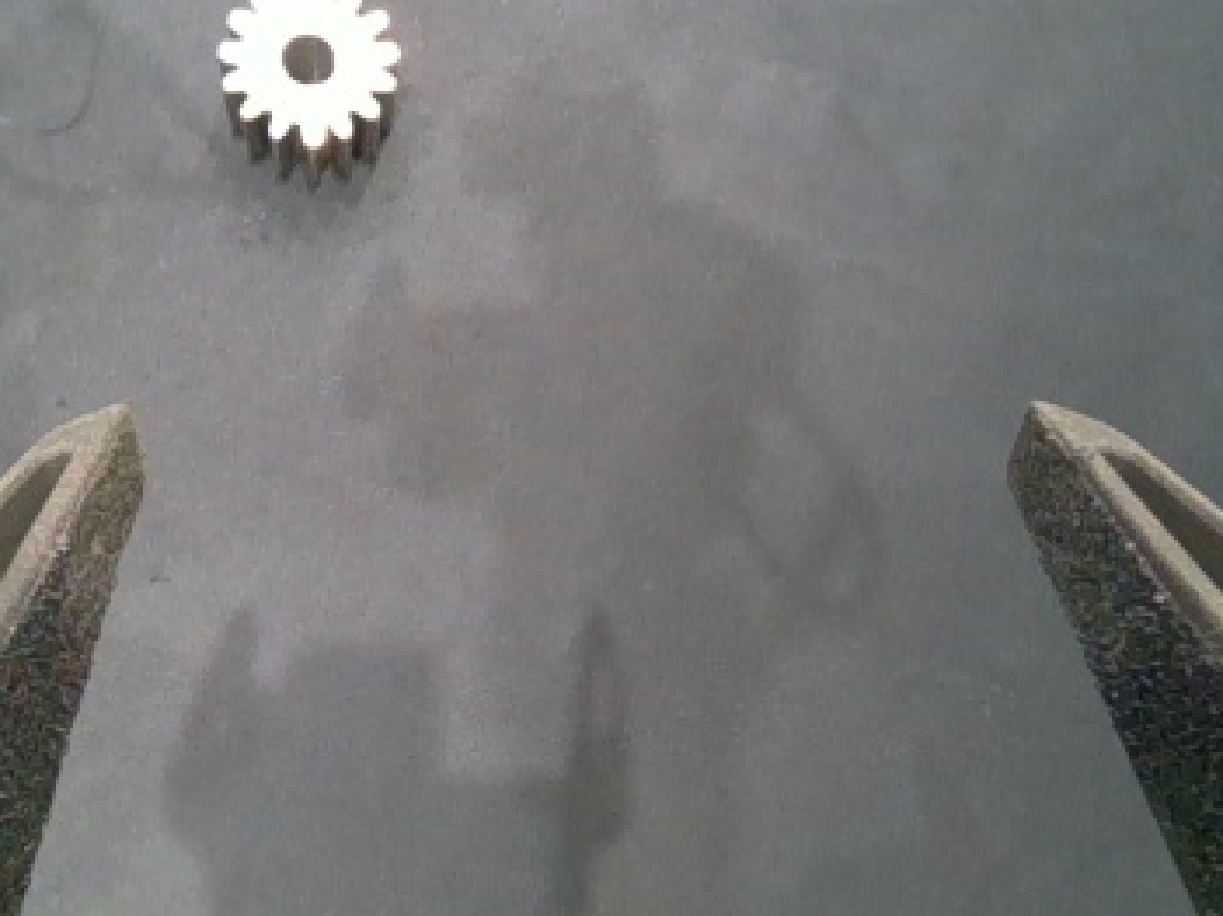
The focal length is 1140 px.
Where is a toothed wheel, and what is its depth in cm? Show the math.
Position in the image: (304, 53)
Edge pixels: (220, 42), (392, 111)
Span in the image = sqrt((392 - 220)^2 + (111 - 42)^2) = 185 px
True span ≈ 5.1 cm
Depth = focal length * true span / span in the image = 1140 * 5.1 / 185 = 31.4 cm
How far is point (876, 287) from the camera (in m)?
0.356
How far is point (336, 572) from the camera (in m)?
0.329
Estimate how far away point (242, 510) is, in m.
0.328
